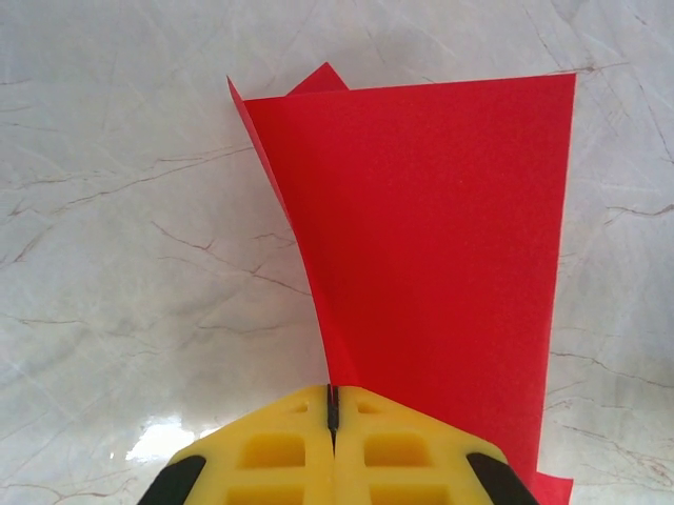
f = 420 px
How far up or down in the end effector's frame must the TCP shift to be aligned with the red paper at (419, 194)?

up: 3.4 centimetres

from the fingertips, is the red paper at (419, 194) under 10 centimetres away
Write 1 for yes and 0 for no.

1

